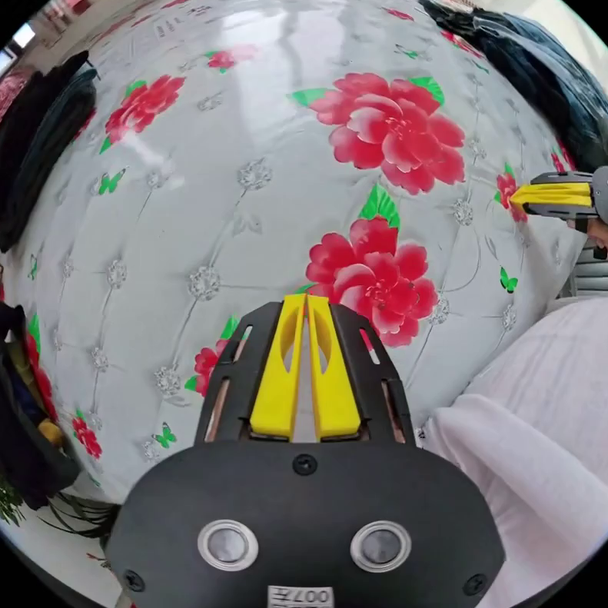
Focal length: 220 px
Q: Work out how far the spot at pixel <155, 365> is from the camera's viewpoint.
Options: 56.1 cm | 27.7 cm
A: 27.7 cm
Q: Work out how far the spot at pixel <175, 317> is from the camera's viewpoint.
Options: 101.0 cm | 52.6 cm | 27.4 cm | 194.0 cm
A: 27.4 cm
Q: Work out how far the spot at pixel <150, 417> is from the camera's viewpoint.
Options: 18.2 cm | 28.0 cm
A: 28.0 cm
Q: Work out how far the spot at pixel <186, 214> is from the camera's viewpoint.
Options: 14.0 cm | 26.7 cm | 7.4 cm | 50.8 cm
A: 26.7 cm
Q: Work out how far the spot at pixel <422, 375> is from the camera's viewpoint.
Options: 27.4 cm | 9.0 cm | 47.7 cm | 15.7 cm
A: 27.4 cm
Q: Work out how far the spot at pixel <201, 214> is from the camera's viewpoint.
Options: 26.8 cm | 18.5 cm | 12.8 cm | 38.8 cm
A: 26.8 cm
